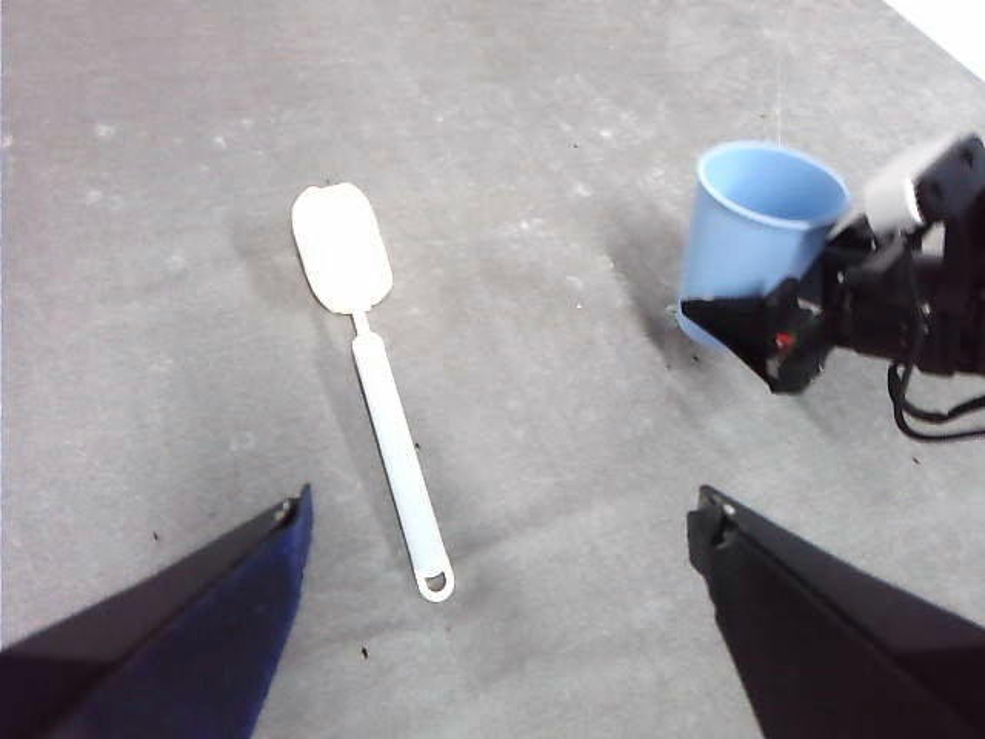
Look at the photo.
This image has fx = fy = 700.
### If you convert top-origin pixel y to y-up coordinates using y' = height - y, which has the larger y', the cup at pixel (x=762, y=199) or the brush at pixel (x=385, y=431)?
the cup

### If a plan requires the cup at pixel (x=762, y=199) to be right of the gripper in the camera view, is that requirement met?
yes

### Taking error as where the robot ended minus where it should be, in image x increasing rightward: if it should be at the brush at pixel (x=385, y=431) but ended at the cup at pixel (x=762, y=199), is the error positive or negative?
positive

